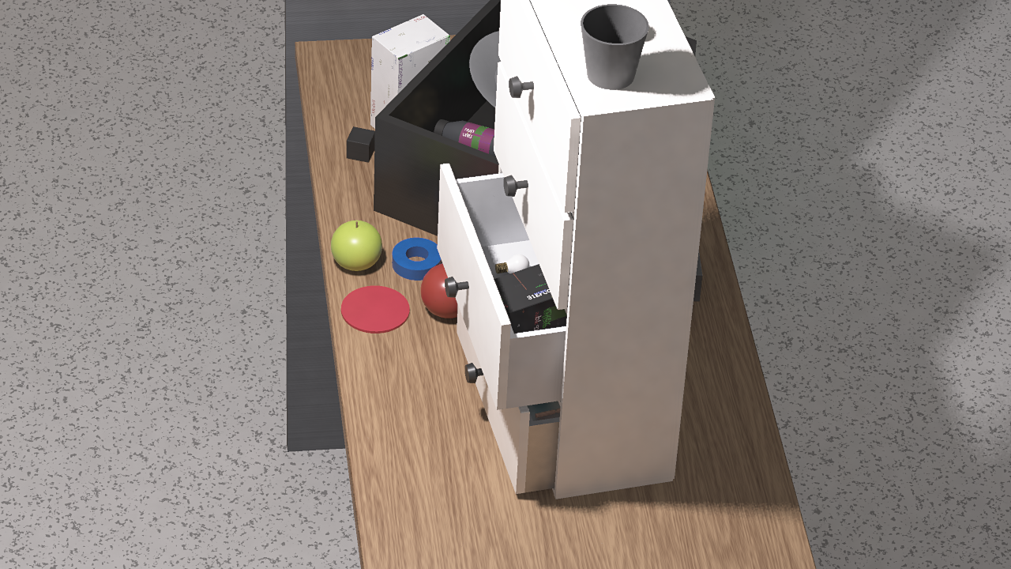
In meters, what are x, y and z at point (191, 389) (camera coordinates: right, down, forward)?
(-0.548, 0.183, 5.666)

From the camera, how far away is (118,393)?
5.649 meters

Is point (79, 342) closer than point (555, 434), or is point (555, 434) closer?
point (555, 434)

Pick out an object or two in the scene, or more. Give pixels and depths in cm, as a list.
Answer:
- cube (360, 145): 469.2 cm

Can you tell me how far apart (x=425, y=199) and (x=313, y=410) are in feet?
3.342

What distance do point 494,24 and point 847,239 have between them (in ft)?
4.853

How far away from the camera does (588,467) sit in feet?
13.732

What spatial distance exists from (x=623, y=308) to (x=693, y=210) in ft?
0.541

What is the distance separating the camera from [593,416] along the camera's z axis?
412.7 cm

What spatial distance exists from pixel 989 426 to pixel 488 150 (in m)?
1.487

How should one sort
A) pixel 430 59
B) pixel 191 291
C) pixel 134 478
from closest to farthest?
pixel 430 59 → pixel 134 478 → pixel 191 291

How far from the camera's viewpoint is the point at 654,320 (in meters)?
4.042

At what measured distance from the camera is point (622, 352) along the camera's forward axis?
4.064 m

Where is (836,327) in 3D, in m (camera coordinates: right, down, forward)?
(0.596, 0.078, 5.857)

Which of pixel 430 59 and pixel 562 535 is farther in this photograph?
pixel 430 59

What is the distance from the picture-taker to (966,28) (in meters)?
6.554

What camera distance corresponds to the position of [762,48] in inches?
254.96

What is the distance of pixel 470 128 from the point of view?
4.570 meters
